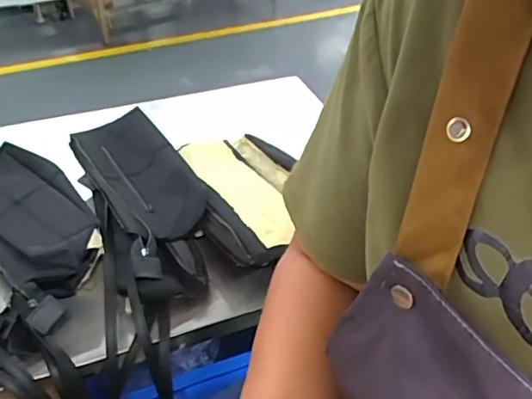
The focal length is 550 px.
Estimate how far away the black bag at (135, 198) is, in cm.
73.5
